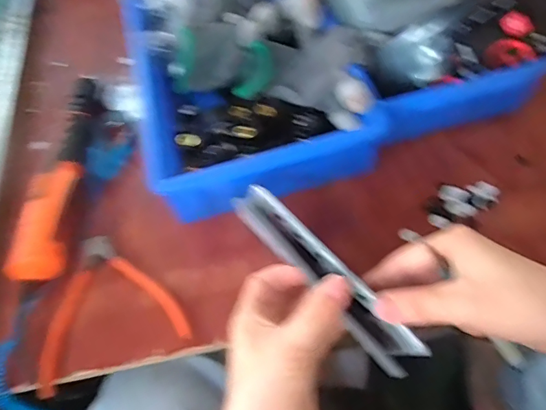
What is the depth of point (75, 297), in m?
0.381
